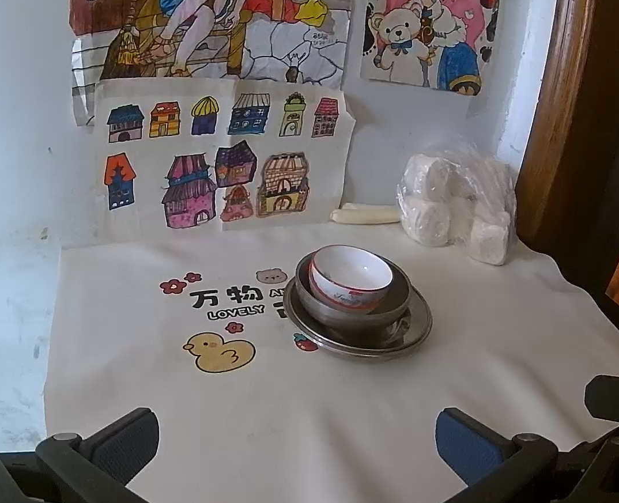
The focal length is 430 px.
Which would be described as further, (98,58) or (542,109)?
(542,109)

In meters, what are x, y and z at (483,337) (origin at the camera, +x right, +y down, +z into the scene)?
(0.218, 0.102, 0.501)

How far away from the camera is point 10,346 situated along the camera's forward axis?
1.923ft

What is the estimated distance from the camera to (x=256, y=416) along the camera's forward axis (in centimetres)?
36.4

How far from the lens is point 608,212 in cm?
75.3

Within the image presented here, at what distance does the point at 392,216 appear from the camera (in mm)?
729

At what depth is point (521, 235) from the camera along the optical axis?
780 millimetres

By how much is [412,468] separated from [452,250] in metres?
0.433

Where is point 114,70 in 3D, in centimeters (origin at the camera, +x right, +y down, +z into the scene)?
(-24.3, -23.9, 47.7)

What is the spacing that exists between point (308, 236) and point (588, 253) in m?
0.640

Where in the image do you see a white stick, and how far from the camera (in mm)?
(365, 215), 716 mm

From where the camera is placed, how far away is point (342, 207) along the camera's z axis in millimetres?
724

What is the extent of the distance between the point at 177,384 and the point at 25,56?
17.42 inches

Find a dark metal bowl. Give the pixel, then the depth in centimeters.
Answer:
(393, 309), 43.2 centimeters

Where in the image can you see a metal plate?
(411, 335)

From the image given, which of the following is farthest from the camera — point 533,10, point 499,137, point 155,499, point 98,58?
point 499,137

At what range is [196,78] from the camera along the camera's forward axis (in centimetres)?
52.7

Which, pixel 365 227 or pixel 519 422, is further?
pixel 365 227

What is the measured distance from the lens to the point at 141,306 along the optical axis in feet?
1.567

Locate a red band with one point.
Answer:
[355,307]

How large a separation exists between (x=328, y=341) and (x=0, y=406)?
0.675 m
